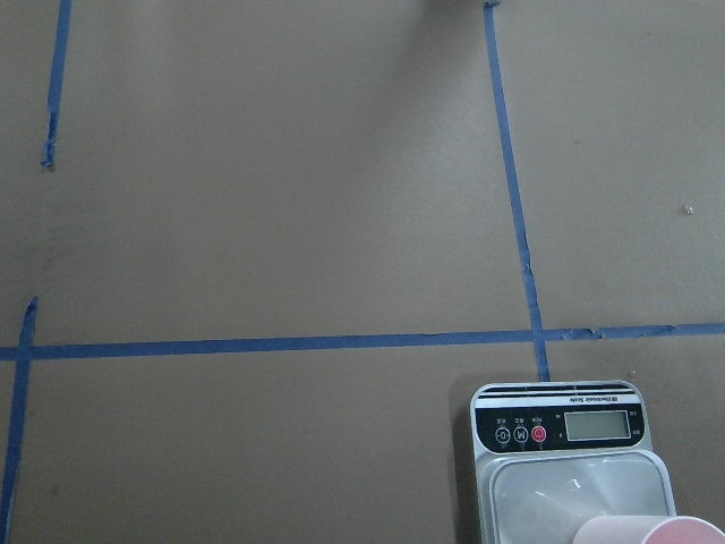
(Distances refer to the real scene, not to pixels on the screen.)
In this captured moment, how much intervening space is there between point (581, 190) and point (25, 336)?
0.484m

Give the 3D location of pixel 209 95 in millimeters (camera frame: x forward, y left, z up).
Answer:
(462, 135, 157)

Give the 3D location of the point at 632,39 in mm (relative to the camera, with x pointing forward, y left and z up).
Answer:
(562, -288, 252)

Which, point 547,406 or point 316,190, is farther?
point 316,190

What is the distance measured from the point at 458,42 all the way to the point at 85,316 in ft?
1.378

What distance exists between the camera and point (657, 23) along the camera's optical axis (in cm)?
57.3

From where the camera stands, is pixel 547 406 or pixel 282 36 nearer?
pixel 547 406

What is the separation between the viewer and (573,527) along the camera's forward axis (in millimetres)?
379

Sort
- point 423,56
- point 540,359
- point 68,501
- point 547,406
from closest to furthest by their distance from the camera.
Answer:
point 68,501, point 547,406, point 540,359, point 423,56

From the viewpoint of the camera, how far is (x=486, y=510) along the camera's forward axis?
378 millimetres

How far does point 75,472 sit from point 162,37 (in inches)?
14.38

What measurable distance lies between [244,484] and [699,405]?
388mm

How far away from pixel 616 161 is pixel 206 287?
40.2cm

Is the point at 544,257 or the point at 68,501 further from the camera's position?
the point at 544,257

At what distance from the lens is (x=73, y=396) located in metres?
0.379

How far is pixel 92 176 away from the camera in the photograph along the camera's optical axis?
0.426 m

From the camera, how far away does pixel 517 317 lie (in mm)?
452

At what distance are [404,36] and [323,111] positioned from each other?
120 mm

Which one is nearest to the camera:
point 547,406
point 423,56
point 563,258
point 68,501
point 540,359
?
point 68,501

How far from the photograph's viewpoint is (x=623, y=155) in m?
0.517

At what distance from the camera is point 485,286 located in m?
0.455

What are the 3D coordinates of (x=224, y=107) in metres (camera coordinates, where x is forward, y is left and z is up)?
(0.462, 0.121, 0.147)

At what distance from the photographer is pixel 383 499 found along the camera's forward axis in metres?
0.394
